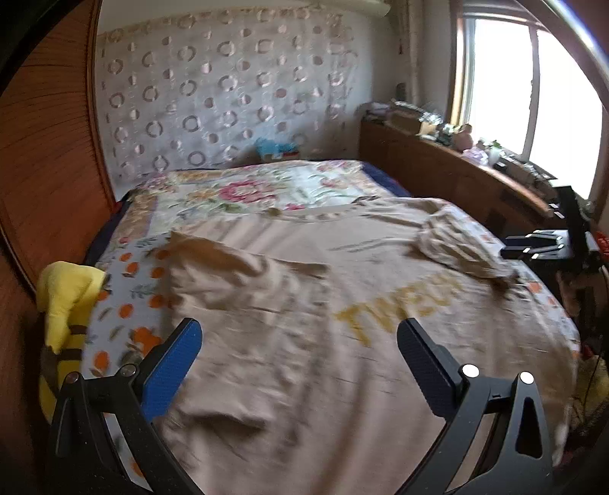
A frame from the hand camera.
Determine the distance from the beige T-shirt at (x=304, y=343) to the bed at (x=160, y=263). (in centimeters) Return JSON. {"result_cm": 21.0}
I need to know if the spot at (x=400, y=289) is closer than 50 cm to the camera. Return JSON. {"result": true}
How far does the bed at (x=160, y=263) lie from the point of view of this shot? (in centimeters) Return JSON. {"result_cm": 26.7}
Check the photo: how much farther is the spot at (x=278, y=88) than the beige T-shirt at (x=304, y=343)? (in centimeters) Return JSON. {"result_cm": 135.1}
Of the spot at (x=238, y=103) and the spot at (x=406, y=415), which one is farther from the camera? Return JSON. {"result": "spot at (x=238, y=103)"}
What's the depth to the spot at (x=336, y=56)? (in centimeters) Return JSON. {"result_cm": 145.6}
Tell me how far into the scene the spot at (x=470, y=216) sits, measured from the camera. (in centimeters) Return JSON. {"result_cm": 115.5}
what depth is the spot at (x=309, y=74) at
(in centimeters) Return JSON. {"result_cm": 151.5}
